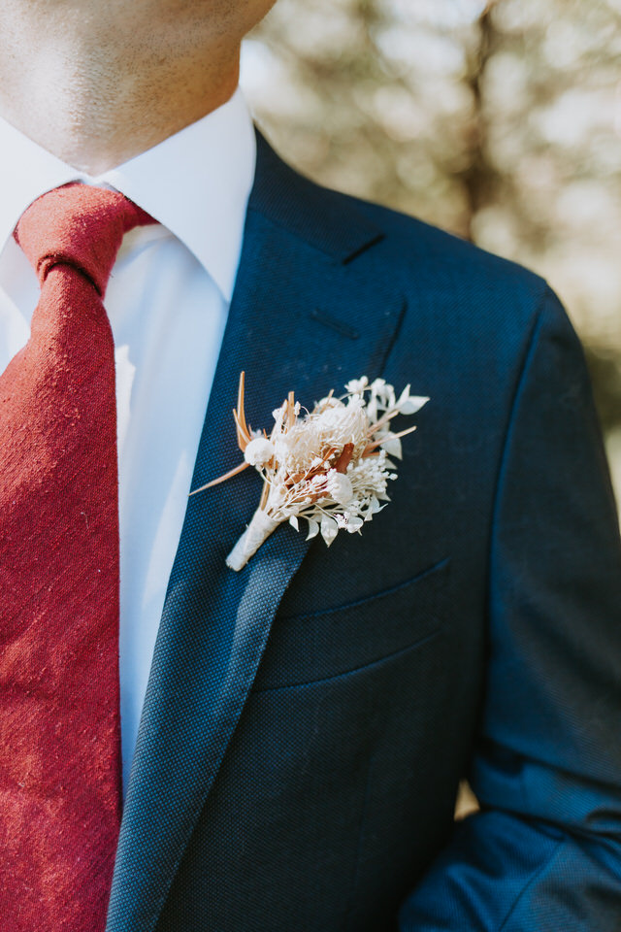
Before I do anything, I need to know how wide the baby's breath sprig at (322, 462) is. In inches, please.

3.5 inches.

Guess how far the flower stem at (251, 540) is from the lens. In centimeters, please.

53.2 centimeters.

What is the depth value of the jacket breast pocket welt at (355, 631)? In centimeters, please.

57.2 centimeters.

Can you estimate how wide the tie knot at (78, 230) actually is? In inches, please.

2.2 inches.

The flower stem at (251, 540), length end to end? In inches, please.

1.2 inches.

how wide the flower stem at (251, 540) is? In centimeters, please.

1.0 centimeters.

